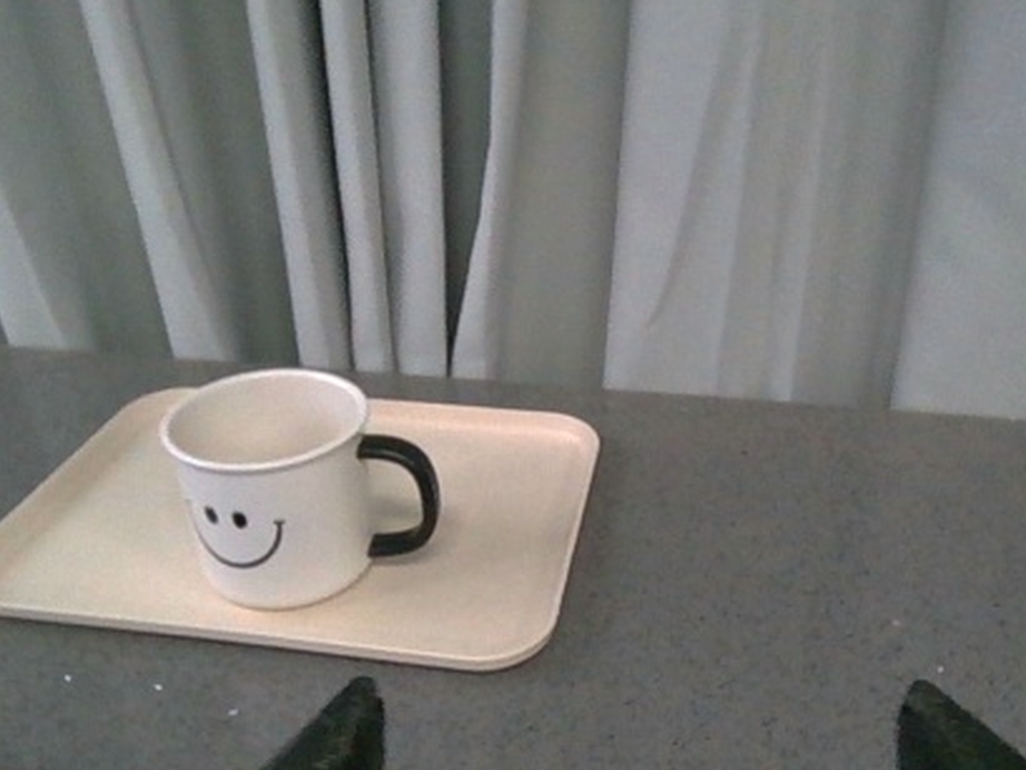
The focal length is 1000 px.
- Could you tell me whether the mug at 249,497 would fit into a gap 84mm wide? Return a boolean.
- false
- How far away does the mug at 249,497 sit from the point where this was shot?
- About 17in.
